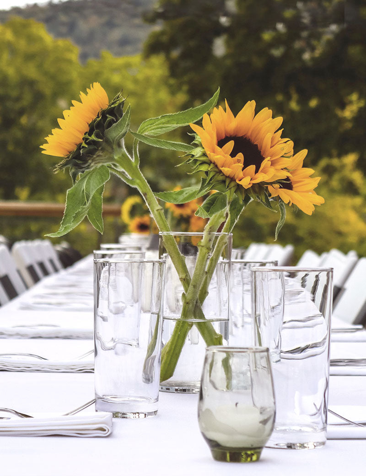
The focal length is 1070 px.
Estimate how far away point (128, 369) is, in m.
0.962
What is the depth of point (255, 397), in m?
0.827
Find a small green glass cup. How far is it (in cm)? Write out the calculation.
Location: (236, 402)
Endpoints: (236, 462), (237, 347)
Span in the image = sqrt((237 - 236)^2 + (462 - 347)^2) = 115 px
Actual span ≈ 8.8 cm
Depth = focal length * actual span / span in the image = 1070 * 8.8 / 115 = 81.9 cm
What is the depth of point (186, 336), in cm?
106.0
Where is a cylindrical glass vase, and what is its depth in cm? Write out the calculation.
Location: (203, 314)
Endpoints: (181, 390), (201, 233)
Span in the image = sqrt((201 - 181)^2 + (390 - 233)^2) = 158 px
Actual span ≈ 15.7 cm
Depth = focal length * actual span / span in the image = 1070 * 15.7 / 158 = 106.3 cm
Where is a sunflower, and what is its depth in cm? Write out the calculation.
Location: (246, 144)
Endpoints: (191, 123), (287, 166)
Span in the image = sqrt((287 - 191)^2 + (166 - 123)^2) = 105 px
Actual span ≈ 9.8 cm
Depth = focal length * actual span / span in the image = 1070 * 9.8 / 105 = 99.9 cm
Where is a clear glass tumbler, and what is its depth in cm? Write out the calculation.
Location: (295, 349)
Endpoints: (290, 266), (304, 448)
Span in the image = sqrt((304 - 290)^2 + (448 - 266)^2) = 183 px
Actual span ≈ 15.0 cm
Depth = focal length * actual span / span in the image = 1070 * 15.0 / 183 = 87.7 cm
